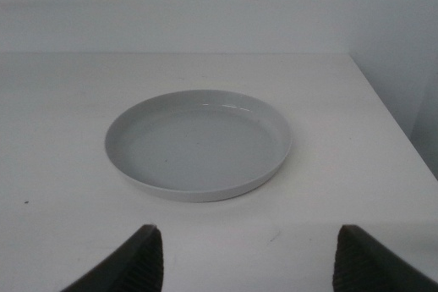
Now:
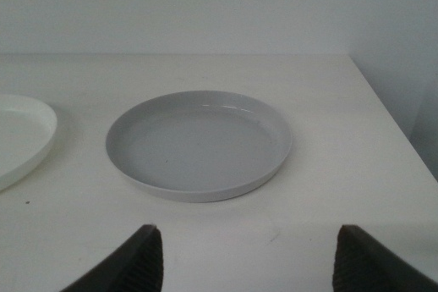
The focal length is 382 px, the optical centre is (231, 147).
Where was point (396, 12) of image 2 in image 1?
[396, 10]
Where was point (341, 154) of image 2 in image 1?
[341, 153]
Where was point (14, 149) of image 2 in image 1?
[13, 149]
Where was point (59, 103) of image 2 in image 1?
[58, 102]
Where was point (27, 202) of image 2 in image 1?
[26, 202]
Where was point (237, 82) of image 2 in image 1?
[236, 81]
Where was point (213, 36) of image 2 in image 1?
[212, 35]
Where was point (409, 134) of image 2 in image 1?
[409, 133]
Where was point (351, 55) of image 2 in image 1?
[351, 53]
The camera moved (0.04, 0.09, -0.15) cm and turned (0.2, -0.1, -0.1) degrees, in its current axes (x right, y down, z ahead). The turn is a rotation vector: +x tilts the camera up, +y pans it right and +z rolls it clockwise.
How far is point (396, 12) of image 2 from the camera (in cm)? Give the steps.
In image 1: (396, 10)
Lens distortion: small
Without the rotation = (396, 10) rotated by (-0.2, 0.1, 0.1) degrees = (397, 12)
Shift in x = 397 - 396 = 1 px, too small to triangulate
Depth by eye ≈ 58.5 cm
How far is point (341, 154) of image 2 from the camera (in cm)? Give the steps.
In image 1: (341, 153)
Lens distortion: small
Without the rotation = (341, 153) rotated by (-0.2, 0.1, 0.1) degrees = (342, 155)
Shift in x = 342 - 341 = 1 px, too small to triangulate
Depth by eye ≈ 40.1 cm
